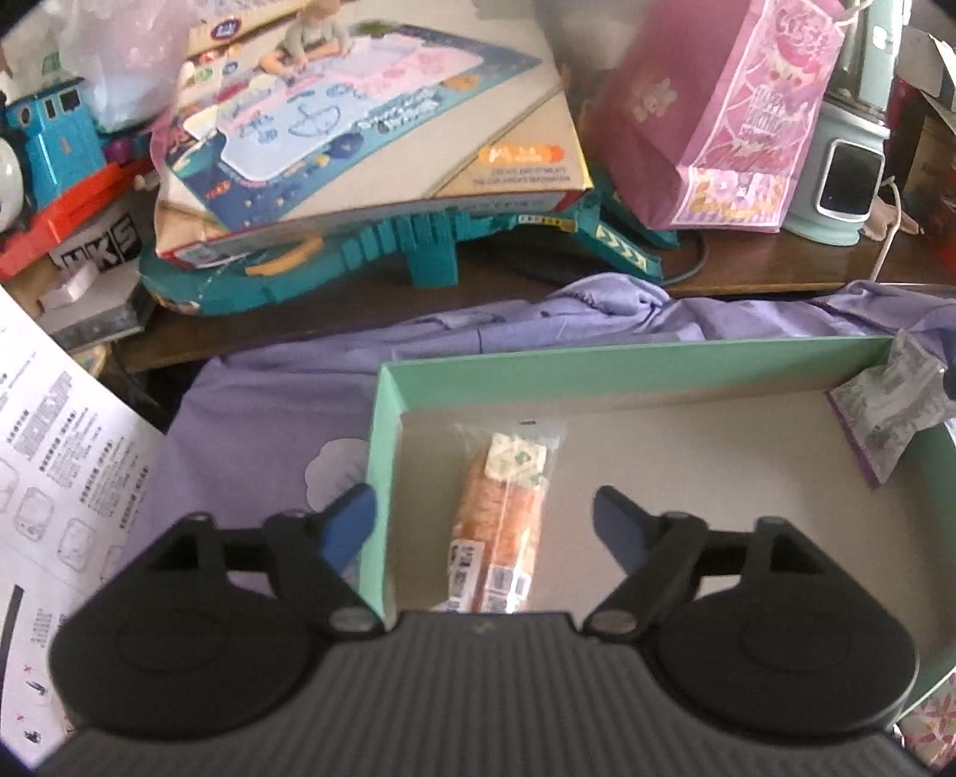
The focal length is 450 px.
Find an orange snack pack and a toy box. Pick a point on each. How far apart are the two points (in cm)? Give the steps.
Orange snack pack: at (502, 526), depth ≈ 19.8 cm
Toy box: at (371, 132), depth ≈ 26.0 cm
Offset in the image plane ≈ 25.0 cm
Depth offset = 26.0 - 19.8 = 6.2 cm
Total distance = sqrt(offset in the image plane^2 + depth offset^2) = sqrt(25.0^2 + 6.2^2) = 25.8 cm
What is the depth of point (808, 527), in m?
0.21
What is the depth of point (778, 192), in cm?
35.5
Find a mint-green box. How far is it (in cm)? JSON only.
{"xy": [598, 365], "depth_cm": 24.0}
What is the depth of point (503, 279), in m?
0.35
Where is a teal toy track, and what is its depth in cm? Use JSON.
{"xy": [419, 245], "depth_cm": 31.5}
